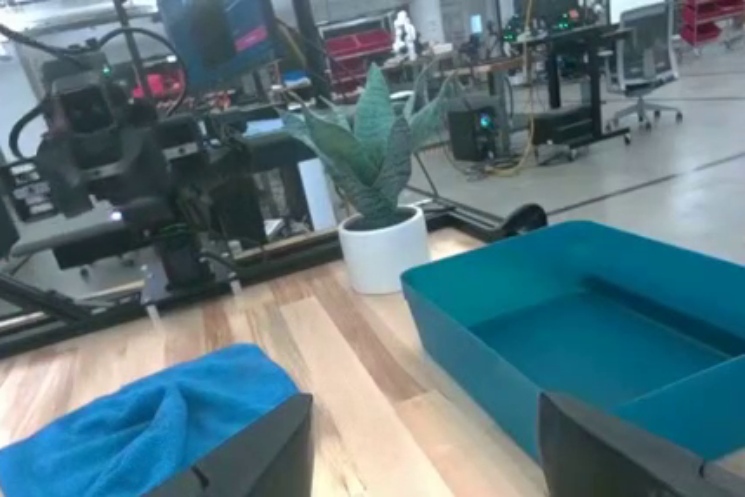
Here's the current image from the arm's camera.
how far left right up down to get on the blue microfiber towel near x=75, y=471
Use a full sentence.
The horizontal and vertical correction to target the blue microfiber towel is 22.1 cm left and 19.1 cm down.
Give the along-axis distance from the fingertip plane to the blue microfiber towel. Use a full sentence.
In the pointing direction, the distance still to close between the jaws and the blue microfiber towel is 24.2 cm.
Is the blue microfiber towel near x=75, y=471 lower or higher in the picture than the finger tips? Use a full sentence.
The blue microfiber towel near x=75, y=471 is lower in the picture.
